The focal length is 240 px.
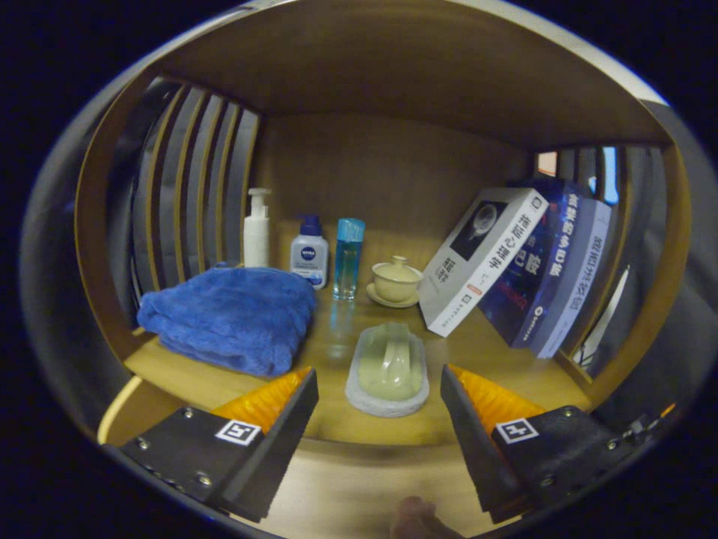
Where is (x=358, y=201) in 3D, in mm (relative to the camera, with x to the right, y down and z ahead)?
(-2, -136, 416)

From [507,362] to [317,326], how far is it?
24.2cm

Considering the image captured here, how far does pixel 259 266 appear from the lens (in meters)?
0.382

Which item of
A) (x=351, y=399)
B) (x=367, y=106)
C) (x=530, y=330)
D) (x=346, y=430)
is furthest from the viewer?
(x=367, y=106)

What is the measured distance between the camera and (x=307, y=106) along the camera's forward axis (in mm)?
341

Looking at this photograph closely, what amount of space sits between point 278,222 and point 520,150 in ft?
1.640

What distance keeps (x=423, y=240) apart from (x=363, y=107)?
30.4 cm

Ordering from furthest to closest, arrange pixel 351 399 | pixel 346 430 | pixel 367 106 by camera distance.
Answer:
pixel 367 106, pixel 351 399, pixel 346 430

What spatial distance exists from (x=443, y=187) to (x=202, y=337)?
16.92 inches

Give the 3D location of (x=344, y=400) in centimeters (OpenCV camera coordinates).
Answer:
(-1.5, 12.7, 18.0)

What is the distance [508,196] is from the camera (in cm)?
28.3

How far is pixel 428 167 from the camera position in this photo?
38.5cm

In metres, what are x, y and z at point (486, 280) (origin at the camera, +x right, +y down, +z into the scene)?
(0.156, 0.014, 0.272)

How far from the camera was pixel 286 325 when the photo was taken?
210 millimetres

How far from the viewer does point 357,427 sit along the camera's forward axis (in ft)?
0.497

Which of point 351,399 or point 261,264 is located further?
point 261,264

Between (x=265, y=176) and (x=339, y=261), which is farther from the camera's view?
(x=265, y=176)

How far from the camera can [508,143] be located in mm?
348

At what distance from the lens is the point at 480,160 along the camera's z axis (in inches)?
14.56

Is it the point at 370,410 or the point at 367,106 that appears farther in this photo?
the point at 367,106

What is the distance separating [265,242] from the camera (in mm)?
380

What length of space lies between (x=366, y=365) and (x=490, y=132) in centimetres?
47.2

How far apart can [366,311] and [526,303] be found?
0.224 metres
